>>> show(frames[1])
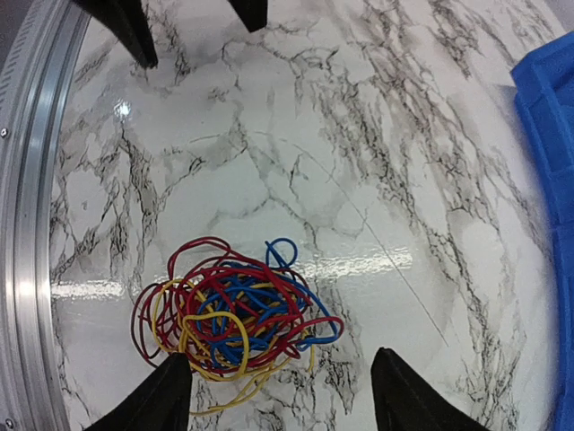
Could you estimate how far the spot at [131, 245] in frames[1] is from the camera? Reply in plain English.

19.9 centimetres.

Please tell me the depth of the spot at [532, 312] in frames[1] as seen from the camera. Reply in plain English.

Estimated at 19.5 centimetres.

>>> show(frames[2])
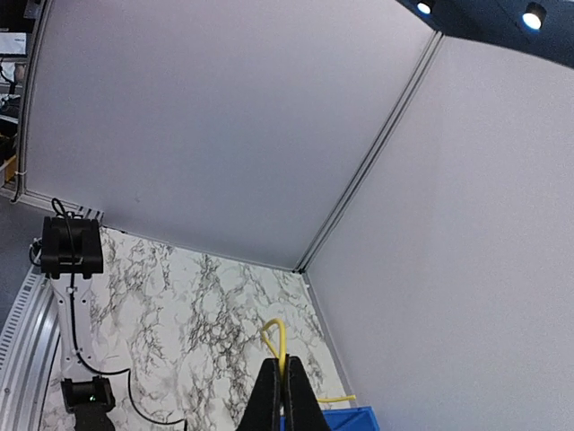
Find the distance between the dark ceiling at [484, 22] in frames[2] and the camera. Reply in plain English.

That's 321.0 centimetres.

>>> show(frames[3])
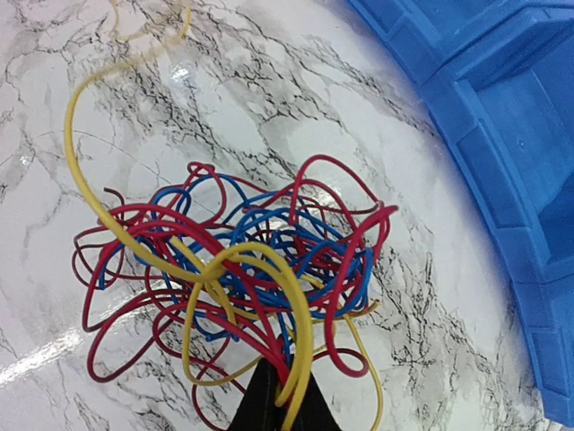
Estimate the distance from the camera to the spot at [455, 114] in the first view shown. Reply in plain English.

I'd estimate 23.4 centimetres.

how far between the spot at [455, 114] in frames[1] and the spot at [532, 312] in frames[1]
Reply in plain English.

Somewhere around 18.8 centimetres.

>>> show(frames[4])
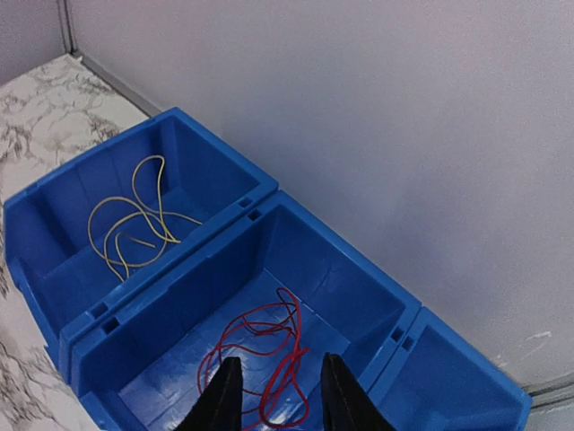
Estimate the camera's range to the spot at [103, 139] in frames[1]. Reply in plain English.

Around 21.7 centimetres.

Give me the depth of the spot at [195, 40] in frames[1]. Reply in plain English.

It's 24.3 centimetres away.

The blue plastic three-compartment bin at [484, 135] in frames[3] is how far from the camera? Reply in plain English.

I'd estimate 15.3 centimetres.

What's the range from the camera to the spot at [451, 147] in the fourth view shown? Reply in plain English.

About 22.4 centimetres.

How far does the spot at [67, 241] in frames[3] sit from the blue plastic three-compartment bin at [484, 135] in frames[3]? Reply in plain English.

26.2 centimetres

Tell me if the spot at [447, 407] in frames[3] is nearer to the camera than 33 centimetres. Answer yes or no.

Yes.

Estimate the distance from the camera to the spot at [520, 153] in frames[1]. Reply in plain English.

The spot at [520, 153] in frames[1] sits about 23.0 centimetres away.

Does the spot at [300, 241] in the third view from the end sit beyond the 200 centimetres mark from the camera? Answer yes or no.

No.

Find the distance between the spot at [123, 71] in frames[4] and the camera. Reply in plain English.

The depth is 50.8 centimetres.

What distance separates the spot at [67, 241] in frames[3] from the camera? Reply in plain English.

Somewhere near 16.0 centimetres.

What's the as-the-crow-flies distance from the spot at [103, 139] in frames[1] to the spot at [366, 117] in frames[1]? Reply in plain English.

About 21.1 centimetres, straight-line.

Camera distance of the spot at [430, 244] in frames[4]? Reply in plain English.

That's 29.2 centimetres.

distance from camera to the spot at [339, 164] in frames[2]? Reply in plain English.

Close to 96.4 centimetres.

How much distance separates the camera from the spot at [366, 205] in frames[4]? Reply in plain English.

The camera is 32.1 centimetres from the spot at [366, 205] in frames[4].

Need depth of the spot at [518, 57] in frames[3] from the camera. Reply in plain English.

Approximately 16.8 centimetres.

